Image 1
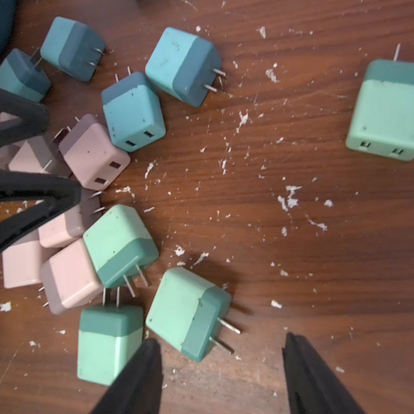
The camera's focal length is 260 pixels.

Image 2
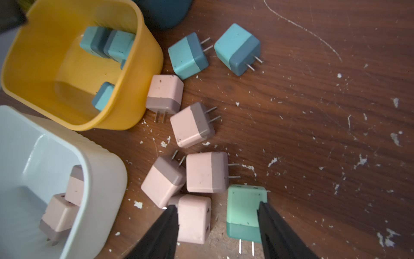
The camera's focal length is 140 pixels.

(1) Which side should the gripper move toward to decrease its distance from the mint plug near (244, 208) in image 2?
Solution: right
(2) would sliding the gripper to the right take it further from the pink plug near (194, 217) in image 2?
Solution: yes
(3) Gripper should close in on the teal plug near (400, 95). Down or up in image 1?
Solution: up
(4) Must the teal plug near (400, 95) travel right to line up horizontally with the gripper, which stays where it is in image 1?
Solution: no
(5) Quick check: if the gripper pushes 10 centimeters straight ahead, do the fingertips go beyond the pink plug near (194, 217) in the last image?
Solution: yes
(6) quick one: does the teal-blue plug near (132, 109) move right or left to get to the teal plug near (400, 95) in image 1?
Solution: right
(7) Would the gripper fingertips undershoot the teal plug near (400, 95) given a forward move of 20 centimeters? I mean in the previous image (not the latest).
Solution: no
